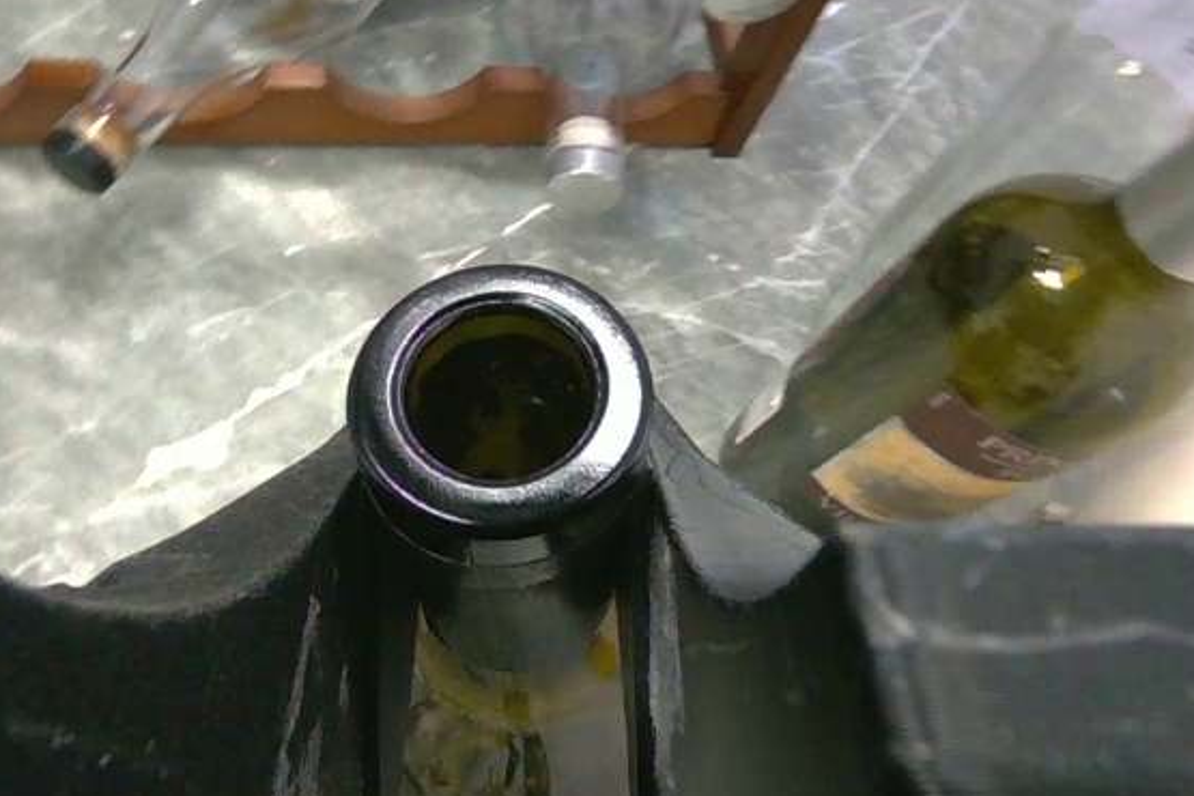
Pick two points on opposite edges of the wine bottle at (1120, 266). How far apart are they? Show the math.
Physical span ≈ 5.7 cm
Endpoints: (1075, 179), (1187, 393)
Apparent span = √((1187 - 1075)² + (393 - 179)²) = 242 px
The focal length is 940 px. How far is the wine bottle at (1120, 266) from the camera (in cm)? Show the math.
Distance = focal length · physical span / apparent span = 940 · 5.7 / 242 = 22.1 cm
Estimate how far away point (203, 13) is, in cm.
38.6
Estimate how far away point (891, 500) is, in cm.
29.2
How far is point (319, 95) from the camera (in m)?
0.406
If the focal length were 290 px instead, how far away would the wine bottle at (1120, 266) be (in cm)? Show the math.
Distance = focal length · physical span / apparent span = 290 · 5.7 / 242 = 6.8 cm
